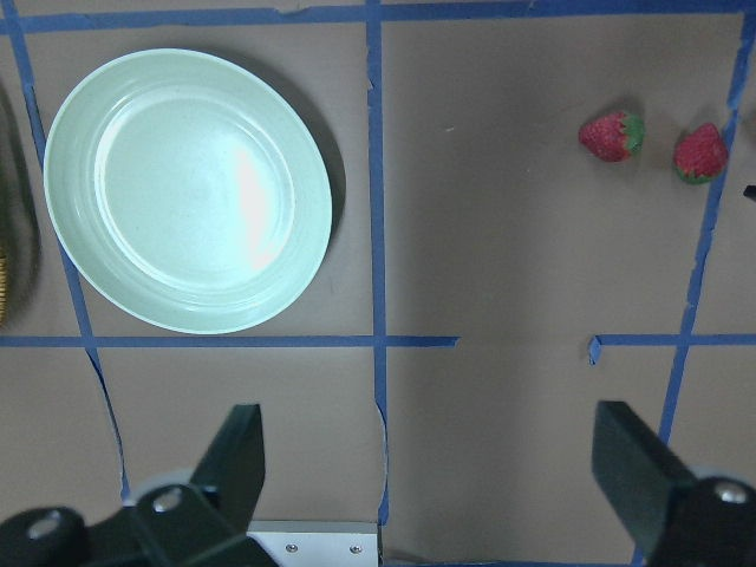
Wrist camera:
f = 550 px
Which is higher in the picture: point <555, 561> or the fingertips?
the fingertips
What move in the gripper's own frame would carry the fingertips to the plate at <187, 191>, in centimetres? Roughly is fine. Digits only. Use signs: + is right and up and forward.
[-16, 5, 25]
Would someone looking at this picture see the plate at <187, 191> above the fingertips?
yes
